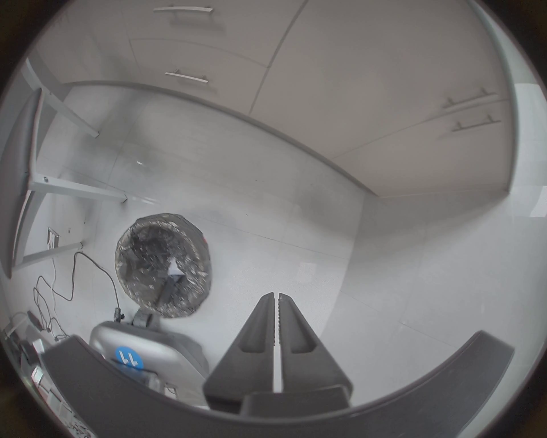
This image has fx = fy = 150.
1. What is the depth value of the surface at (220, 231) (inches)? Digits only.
22.2
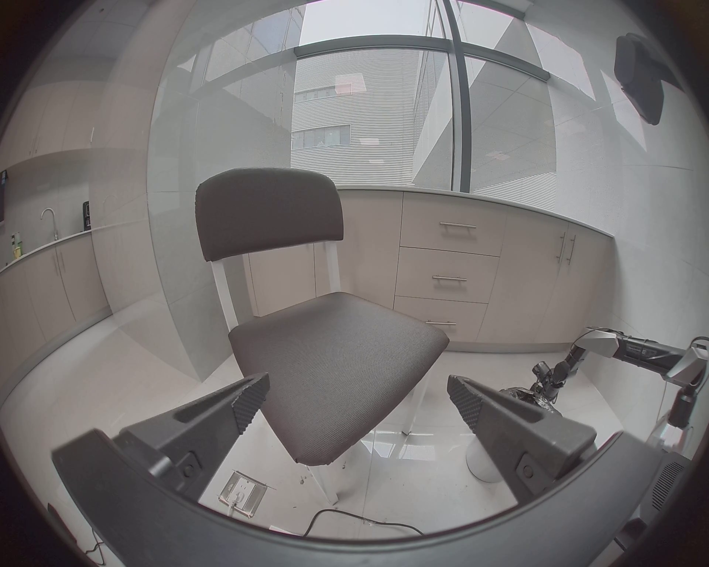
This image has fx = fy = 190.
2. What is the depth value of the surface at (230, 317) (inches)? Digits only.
15.9
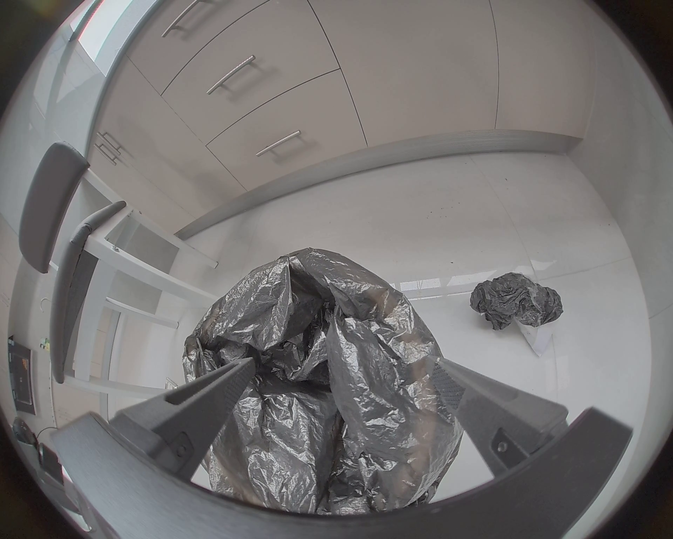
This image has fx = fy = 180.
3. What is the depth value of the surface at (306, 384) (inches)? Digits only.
6.4
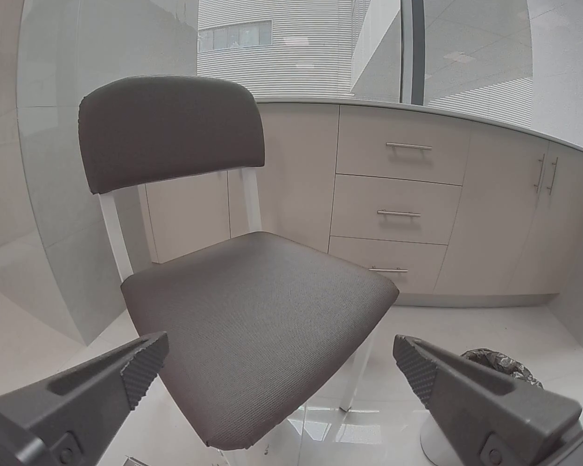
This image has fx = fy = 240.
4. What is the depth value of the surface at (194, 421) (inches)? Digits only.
7.2
